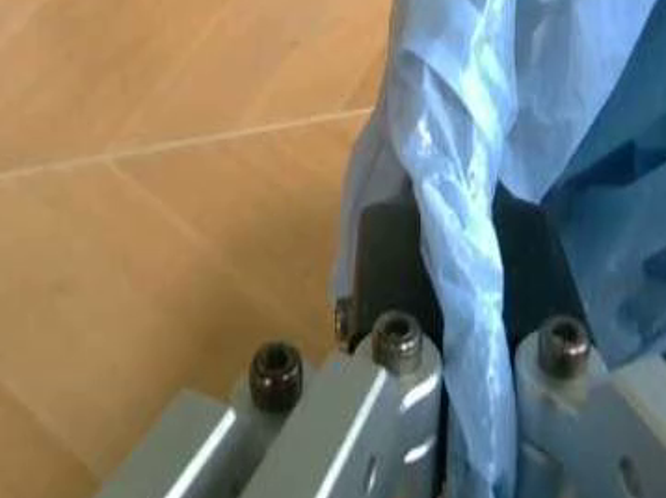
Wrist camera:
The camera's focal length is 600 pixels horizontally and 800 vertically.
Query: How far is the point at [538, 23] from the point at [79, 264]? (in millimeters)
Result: 435 mm
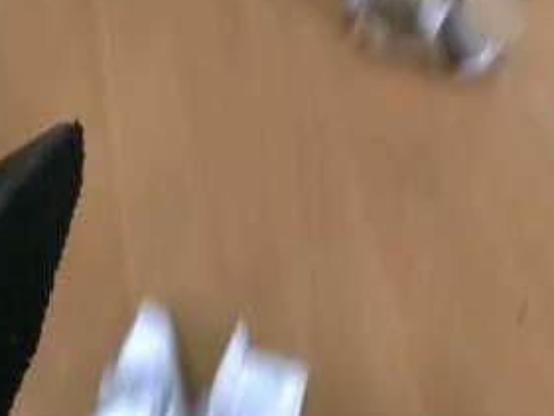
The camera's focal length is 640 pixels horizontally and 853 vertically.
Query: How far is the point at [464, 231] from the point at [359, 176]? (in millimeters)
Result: 72 mm
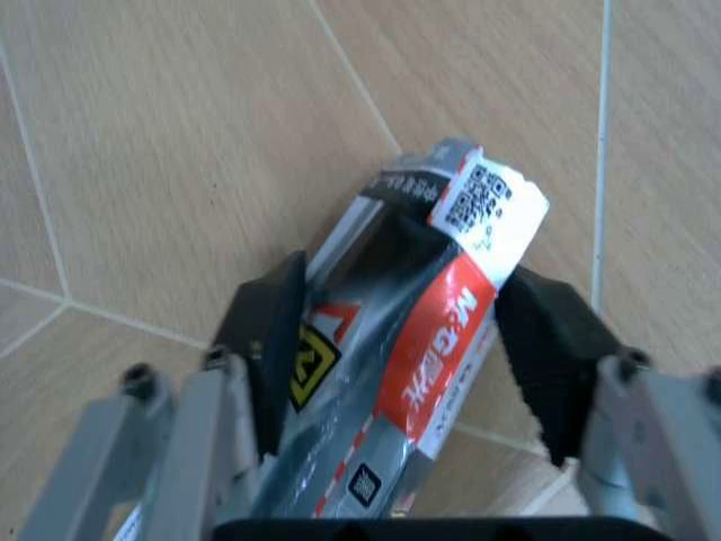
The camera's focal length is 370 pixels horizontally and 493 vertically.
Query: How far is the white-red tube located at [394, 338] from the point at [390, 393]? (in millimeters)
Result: 12 mm
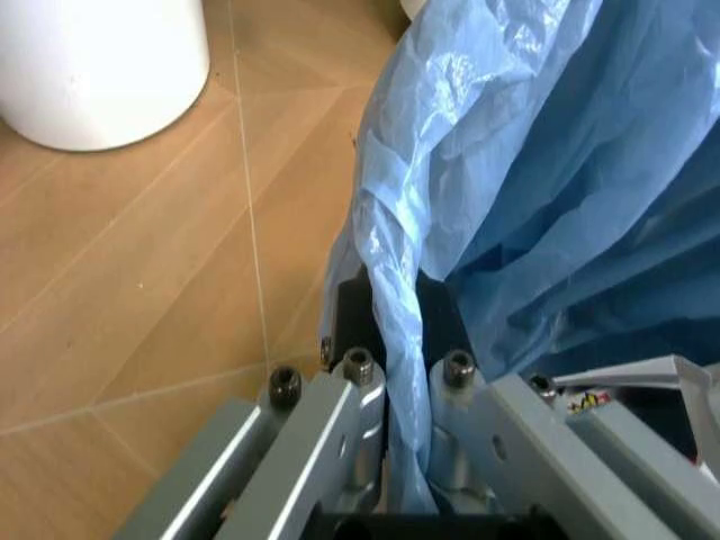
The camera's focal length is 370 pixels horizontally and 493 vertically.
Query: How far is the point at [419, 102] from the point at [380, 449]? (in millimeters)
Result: 67 mm
